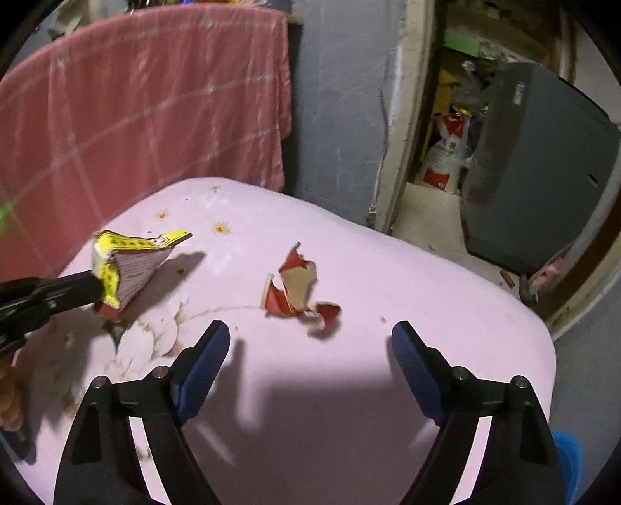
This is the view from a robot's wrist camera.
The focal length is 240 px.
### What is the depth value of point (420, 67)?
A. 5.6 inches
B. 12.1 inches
B

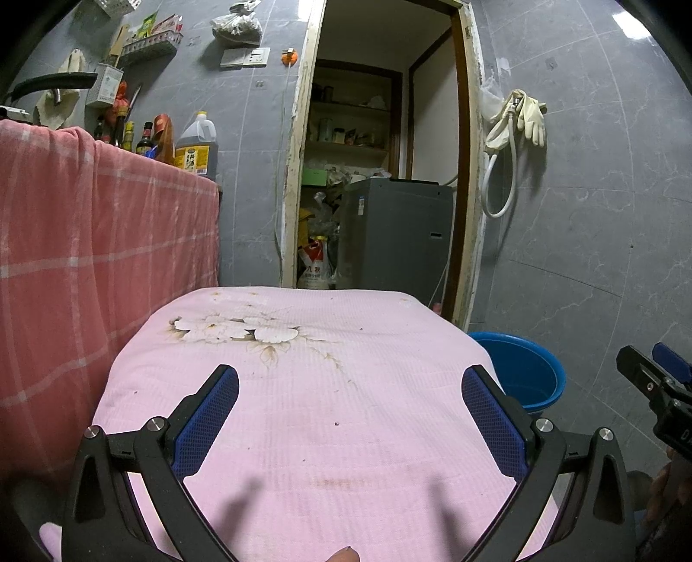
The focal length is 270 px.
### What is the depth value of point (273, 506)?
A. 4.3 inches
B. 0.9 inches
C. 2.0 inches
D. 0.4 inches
A

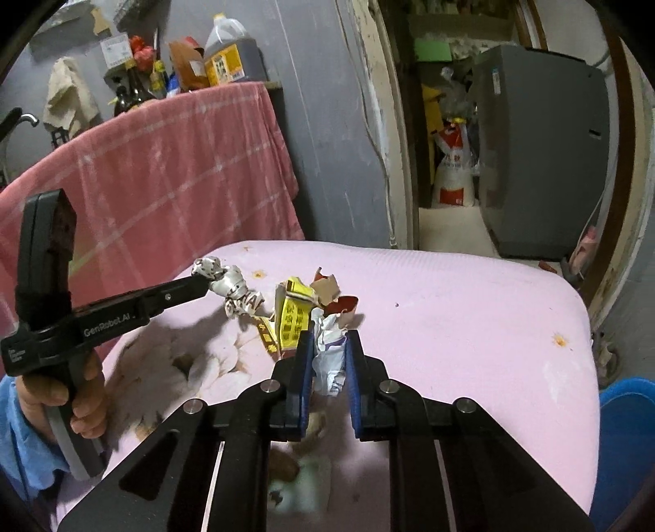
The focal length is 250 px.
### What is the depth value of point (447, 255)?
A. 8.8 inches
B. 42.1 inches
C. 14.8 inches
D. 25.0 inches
A

